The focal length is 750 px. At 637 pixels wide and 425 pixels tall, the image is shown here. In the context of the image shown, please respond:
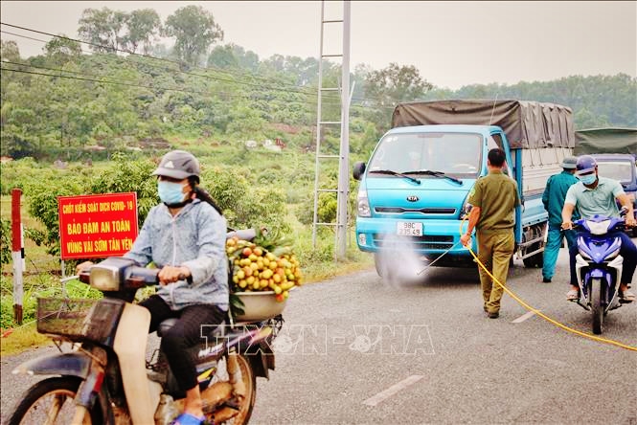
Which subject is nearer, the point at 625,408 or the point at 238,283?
the point at 238,283

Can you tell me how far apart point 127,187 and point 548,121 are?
8.27 metres

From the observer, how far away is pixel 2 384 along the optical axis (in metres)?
6.05

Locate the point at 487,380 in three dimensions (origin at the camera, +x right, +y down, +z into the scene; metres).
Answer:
(1.42, 1.42, 6.34)

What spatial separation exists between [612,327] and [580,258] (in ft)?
2.99

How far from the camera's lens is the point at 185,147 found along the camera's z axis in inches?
1725

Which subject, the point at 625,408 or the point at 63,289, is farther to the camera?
the point at 63,289

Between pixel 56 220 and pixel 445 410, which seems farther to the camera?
pixel 56 220

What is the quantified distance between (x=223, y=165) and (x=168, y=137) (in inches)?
141

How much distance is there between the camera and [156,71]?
4669 centimetres

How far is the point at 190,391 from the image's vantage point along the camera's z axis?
409 cm

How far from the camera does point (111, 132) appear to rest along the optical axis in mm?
39531

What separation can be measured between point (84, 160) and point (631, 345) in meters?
33.9

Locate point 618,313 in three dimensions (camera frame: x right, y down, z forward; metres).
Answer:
(3.81, 1.29, 9.55)

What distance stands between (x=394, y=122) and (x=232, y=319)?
10109 mm

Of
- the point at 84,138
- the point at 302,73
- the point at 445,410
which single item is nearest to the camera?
the point at 445,410

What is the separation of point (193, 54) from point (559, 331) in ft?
162

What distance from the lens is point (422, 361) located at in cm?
699

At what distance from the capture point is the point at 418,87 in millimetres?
52219

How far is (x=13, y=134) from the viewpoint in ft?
121

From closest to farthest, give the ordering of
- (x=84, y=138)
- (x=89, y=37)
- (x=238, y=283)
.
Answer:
(x=238, y=283) → (x=84, y=138) → (x=89, y=37)

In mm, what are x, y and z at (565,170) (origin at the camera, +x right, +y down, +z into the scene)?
(3913, -660, 11883)

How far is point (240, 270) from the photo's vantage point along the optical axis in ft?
14.8
